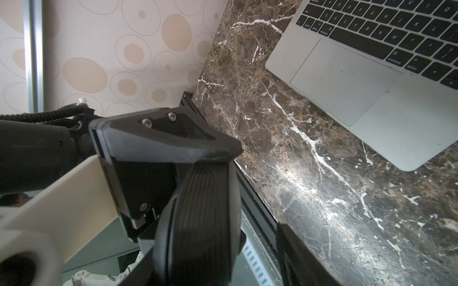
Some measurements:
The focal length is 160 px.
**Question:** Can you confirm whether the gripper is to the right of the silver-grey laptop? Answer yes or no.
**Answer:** no

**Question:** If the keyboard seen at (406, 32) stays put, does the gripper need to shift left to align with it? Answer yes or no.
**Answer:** no

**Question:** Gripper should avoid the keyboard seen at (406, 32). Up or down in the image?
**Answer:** down

